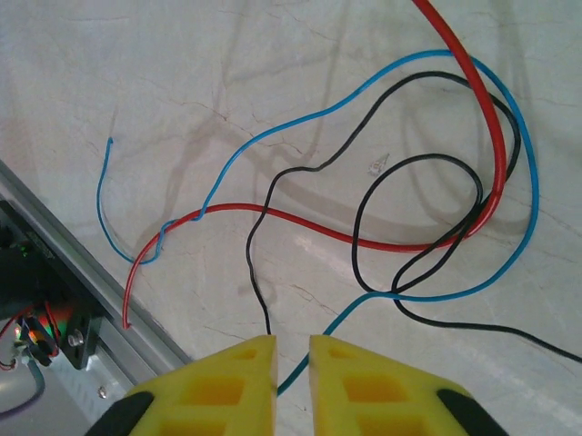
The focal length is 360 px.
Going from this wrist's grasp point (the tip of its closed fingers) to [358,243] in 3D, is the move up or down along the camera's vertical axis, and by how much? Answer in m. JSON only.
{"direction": "up", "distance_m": 0.024}

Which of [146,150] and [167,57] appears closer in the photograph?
[167,57]

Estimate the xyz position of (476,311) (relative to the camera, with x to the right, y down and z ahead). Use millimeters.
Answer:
(72, 35, 135)

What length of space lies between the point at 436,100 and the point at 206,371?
0.402 feet

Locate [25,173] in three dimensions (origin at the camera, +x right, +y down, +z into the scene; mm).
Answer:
(-248, -44, 337)

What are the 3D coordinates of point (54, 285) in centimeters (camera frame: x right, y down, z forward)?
(-20.3, 5.8, 30.8)

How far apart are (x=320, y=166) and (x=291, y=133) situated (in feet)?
0.073

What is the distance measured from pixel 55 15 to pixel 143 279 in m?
0.218

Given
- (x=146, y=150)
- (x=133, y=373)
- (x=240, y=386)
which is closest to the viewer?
(x=240, y=386)

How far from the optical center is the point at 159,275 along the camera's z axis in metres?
0.240

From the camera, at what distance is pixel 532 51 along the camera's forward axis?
0.383 ft

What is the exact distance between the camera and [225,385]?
7.1 cm

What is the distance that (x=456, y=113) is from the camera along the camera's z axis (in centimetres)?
13.1

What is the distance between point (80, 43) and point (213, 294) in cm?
21.2

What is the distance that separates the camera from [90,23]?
252mm

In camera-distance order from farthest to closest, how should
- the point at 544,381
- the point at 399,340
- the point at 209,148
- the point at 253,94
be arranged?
the point at 209,148 → the point at 253,94 → the point at 399,340 → the point at 544,381

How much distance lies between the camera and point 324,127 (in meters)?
0.161

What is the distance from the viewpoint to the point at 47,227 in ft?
1.061

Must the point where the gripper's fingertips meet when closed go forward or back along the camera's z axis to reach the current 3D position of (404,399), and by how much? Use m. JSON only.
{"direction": "back", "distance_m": 0.030}

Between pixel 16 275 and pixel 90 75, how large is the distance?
7.07 inches

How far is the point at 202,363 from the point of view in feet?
0.245

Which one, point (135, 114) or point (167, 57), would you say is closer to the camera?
point (167, 57)

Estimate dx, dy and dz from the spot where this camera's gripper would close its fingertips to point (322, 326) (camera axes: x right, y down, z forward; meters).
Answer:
(0.016, 0.017, 0.081)

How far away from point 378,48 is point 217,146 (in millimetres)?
97

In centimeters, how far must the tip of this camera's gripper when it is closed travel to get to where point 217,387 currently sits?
2.6

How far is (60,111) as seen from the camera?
0.289 m

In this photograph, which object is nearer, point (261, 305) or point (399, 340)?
point (399, 340)
